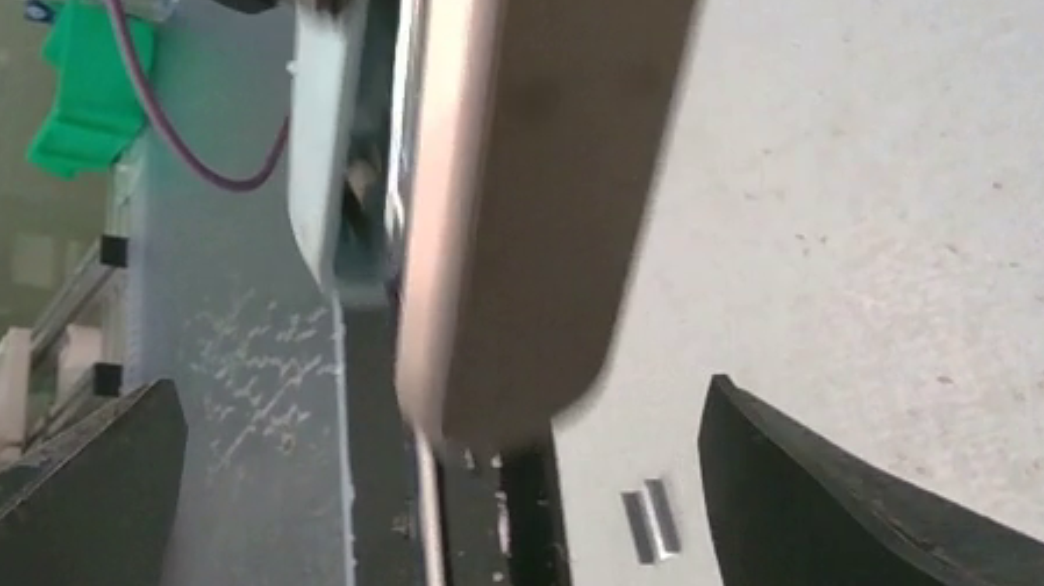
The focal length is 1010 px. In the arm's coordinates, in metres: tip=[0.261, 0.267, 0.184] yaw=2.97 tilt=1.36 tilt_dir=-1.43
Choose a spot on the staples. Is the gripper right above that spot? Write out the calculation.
Staples: at (652, 519)
Spot straight below the gripper: (1017, 485)
Error right in the image ≈ -0.124 m
Error up in the image ≈ 0.000 m
Image right, in the arm's axes = (cos(yaw), sin(yaw)) = (cos(2.97), sin(2.97)) = (-0.985, 0.171)
Image up, in the arm's axes = (-sin(yaw), cos(yaw)) = (-0.171, -0.985)
Move = error right × image right + error up × image up = -0.124 × (-0.985, 0.171) + 0.000 × (-0.171, -0.985) = (0.122, -0.021) m
New position = tip + move = (0.261, 0.267) + (0.122, -0.021) = (0.383, 0.246) m
Length of the move = √(0.122² + (-0.021)²) = 0.124 m
Lined up (within 0.02 m)? 0.124 ≥ 0.02, so no
